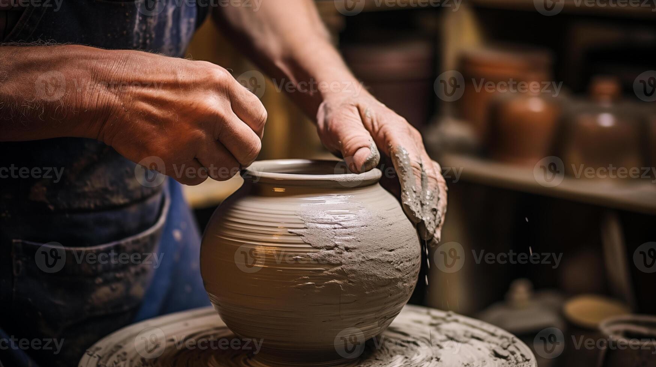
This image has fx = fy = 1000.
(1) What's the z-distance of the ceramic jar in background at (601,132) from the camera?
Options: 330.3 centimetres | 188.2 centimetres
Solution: 188.2 centimetres
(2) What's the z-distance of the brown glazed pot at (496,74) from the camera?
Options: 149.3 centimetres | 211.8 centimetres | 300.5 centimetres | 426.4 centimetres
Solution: 211.8 centimetres
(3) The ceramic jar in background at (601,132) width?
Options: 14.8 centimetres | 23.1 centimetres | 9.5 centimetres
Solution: 14.8 centimetres
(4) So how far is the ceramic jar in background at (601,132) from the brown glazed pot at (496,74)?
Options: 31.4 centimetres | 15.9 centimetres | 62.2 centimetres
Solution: 31.4 centimetres
